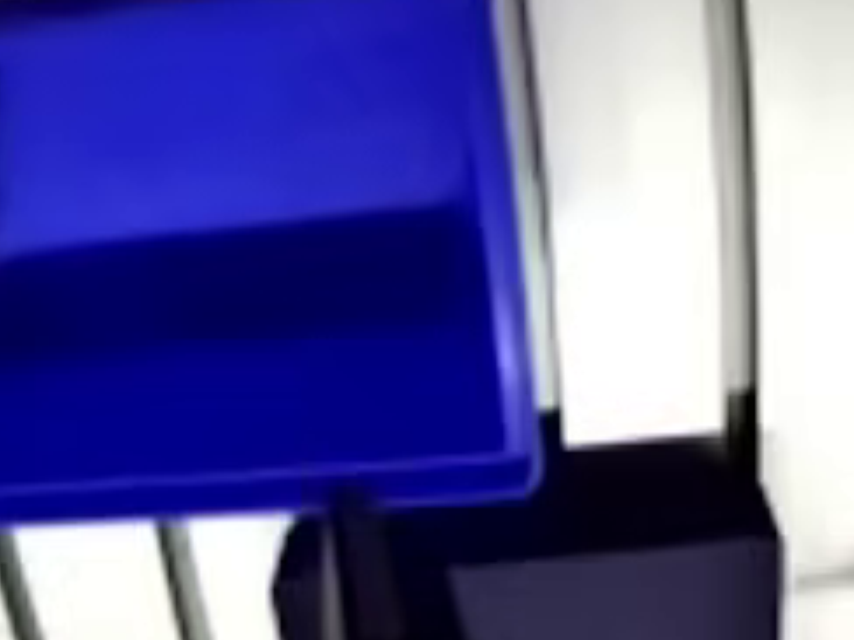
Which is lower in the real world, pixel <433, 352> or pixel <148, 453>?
pixel <433, 352>

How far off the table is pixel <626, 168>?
0.0 centimetres

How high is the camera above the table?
29.8 centimetres

